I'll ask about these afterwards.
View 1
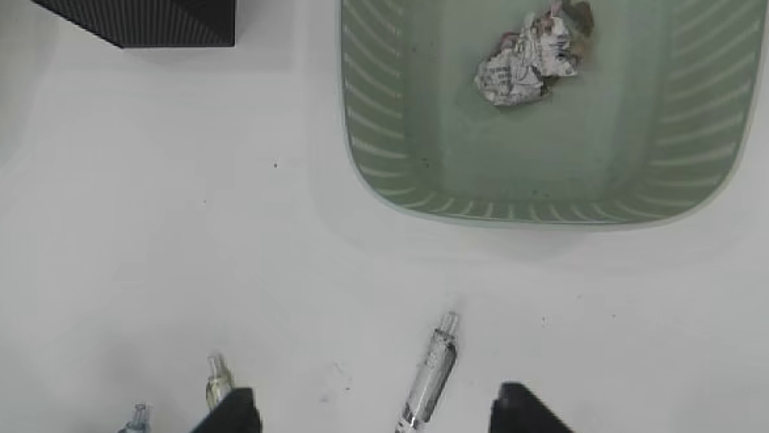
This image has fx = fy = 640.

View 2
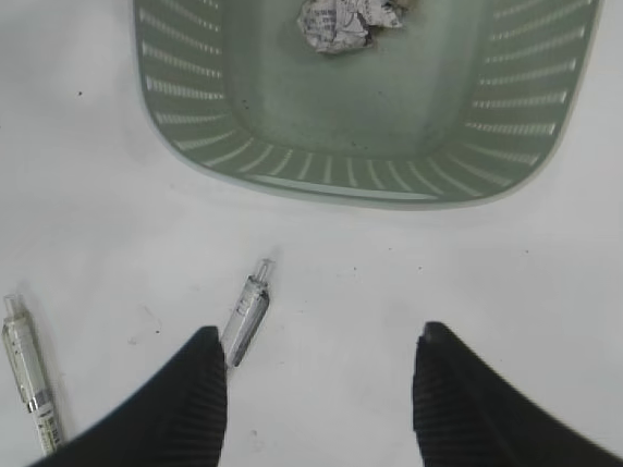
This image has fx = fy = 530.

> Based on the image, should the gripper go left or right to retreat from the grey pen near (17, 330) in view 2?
Right.
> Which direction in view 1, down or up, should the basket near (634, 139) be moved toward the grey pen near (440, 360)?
Down.
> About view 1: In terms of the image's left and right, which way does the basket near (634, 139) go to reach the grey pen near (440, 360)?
Left.
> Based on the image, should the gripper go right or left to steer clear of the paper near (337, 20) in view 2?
Left.
